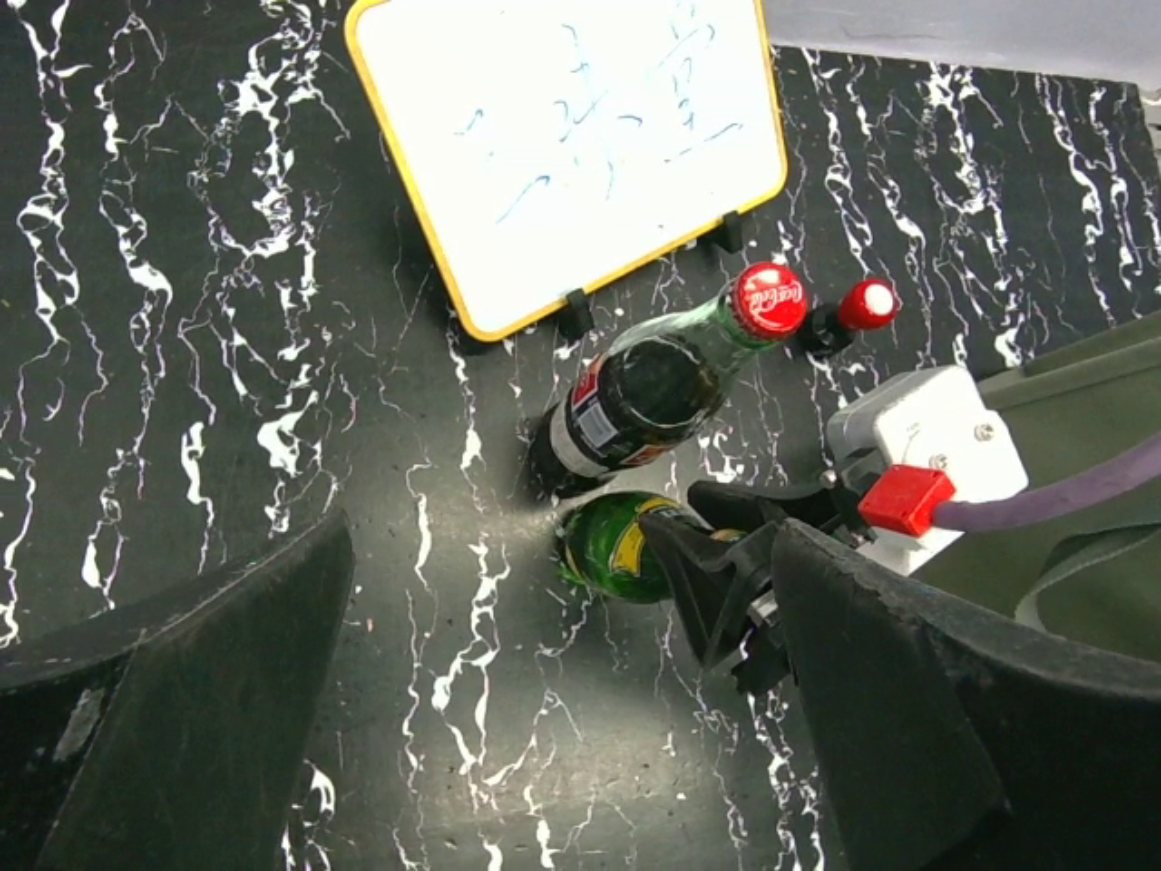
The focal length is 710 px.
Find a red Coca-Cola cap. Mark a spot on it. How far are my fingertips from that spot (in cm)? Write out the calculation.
Where the fingertips would meet: pixel (558, 531), depth ≈ 14.9 cm
Red Coca-Cola cap: pixel (771, 303), depth ≈ 23.8 cm
Forward = object depth - fingertip depth = 23.8 - 14.9 = 8.9 cm
Right of the fingertips ≈ 7.0 cm
Down from the fingertips ≈ -6.5 cm
Straight-line distance = √(forward² + right² + down²) = √(8.9² + 7.0² + (-6.5)²) = 13.1 cm
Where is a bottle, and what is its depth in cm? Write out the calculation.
Position in the image: (663, 376)
Edges: (621, 334), (706, 419)
Span in the image = √((706 - 621)² + (419 - 334)²) = 120 px
Real span ≈ 5.5 cm
Depth = focal length × real span / span in the image = 710 × 5.5 / 120 = 32.5 cm
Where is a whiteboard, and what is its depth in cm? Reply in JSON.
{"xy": [570, 137], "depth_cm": 46.6}
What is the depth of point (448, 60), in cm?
41.5
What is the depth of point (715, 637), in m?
0.286
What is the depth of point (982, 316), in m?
0.622
